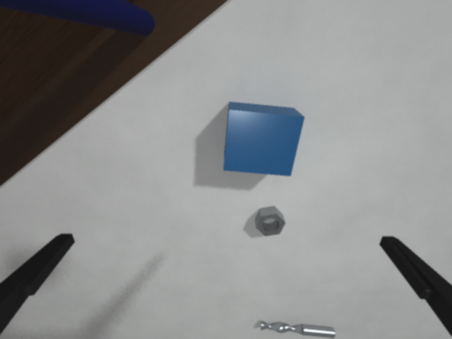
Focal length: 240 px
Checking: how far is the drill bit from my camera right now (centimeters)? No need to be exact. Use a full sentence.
The distance from the camera to the drill bit comes out to 32 centimetres.
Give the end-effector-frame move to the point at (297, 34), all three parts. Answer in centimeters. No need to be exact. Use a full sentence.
The fingertips will meet the point at (297, 34) after a gripper-frame move of 5 centimetres right, 7 centimetres up and 14 centimetres forward.
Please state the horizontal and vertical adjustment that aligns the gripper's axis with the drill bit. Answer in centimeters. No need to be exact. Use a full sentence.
Before approaching the drill bit, the arm must first move 10 centimetres right and 27 centimetres down.
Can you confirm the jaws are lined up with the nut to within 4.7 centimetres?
no
